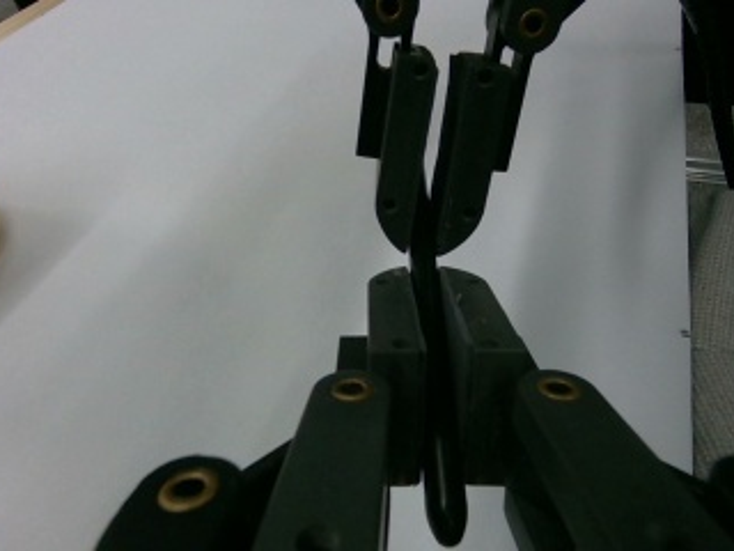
Of the spot at pixel x=537, y=272 and the spot at pixel x=235, y=244, which one is farther from the camera?
Answer:
spot at pixel x=235, y=244
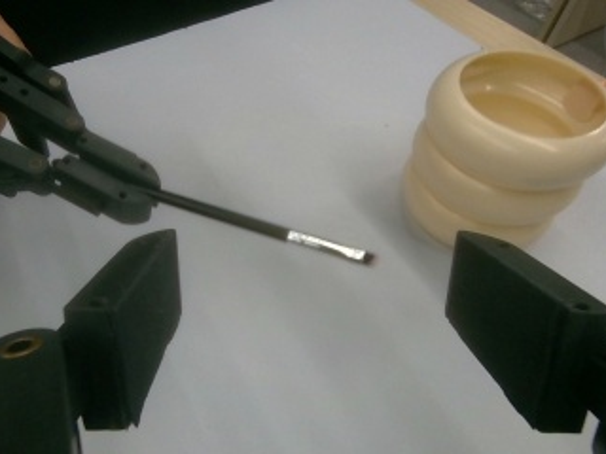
Of the spot at pixel x=61, y=318 and the spot at pixel x=116, y=384, which one is farther from the camera?
Answer:
spot at pixel x=61, y=318
